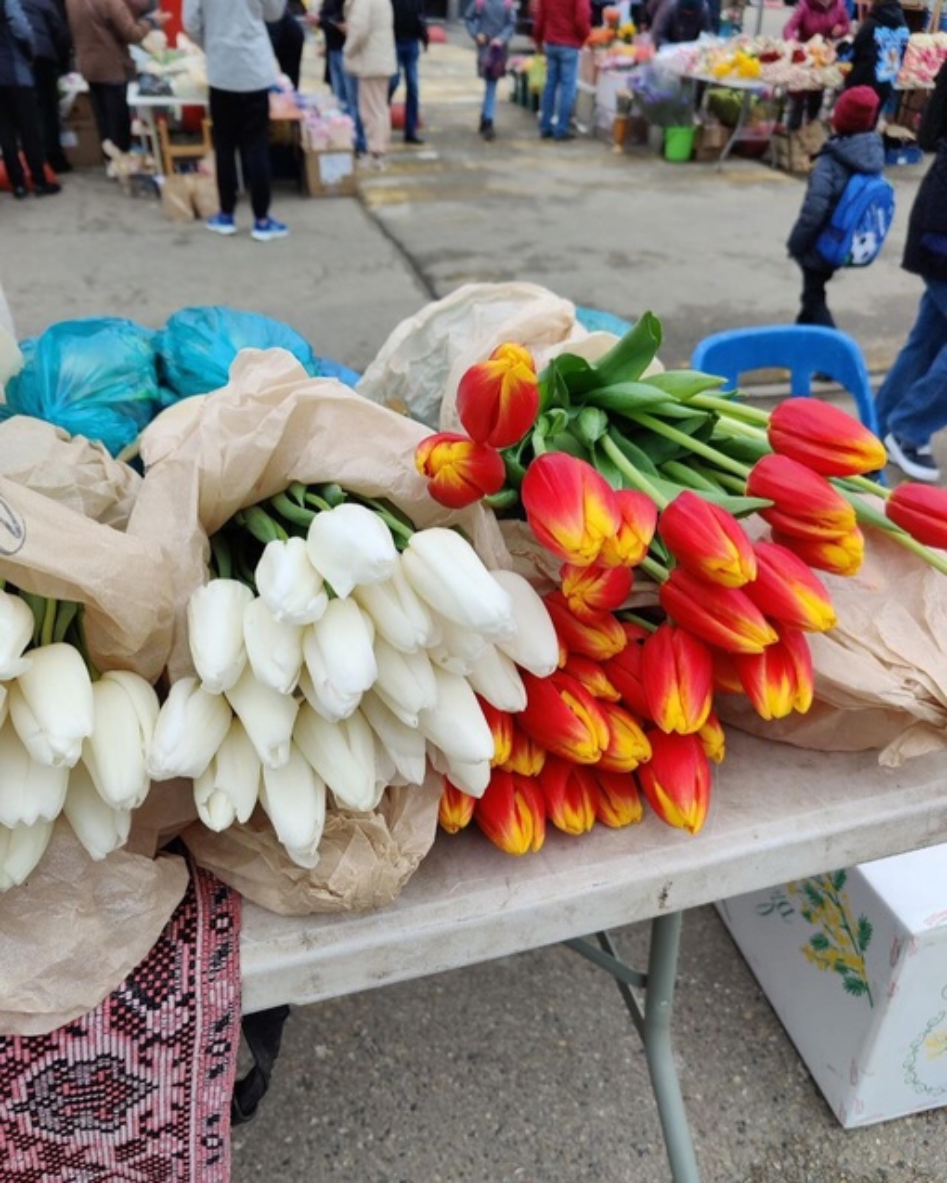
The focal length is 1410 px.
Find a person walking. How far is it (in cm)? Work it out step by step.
Pixel: (829, 192)
Endpoints: (797, 324), (862, 86)
Apparent size = √((862 - 797)² + (324 - 86)²) = 247 px
Actual size ≈ 82.2 cm
Depth = focal length × actual size / apparent size = 1410 × 82.2 / 247 = 469.2 cm
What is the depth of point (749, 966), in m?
3.111
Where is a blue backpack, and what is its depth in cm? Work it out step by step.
Pixel: (858, 221)
Endpoints: (836, 266), (881, 175)
Apparent size = √((881 - 836)² + (266 - 175)²) = 102 px
Actual size ≈ 33.9 cm
Depth = focal length × actual size / apparent size = 1410 × 33.9 / 102 = 468.6 cm
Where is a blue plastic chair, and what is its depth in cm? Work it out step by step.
Pixel: (793, 359)
Endpoints: (700, 342), (868, 376)
Apparent size = √((868 - 700)² + (376 - 342)²) = 171 px
Actual size ≈ 40.3 cm
Depth = focal length × actual size / apparent size = 1410 × 40.3 / 171 = 332.3 cm
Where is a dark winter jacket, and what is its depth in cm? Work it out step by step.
Pixel: (830, 190)
Endpoints: (795, 259), (862, 132)
Apparent size = √((862 - 795)² + (259 - 132)²) = 144 px
Actual size ≈ 47.8 cm
Depth = focal length × actual size / apparent size = 1410 × 47.8 / 144 = 468.0 cm
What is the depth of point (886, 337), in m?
5.715
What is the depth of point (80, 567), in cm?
206.0
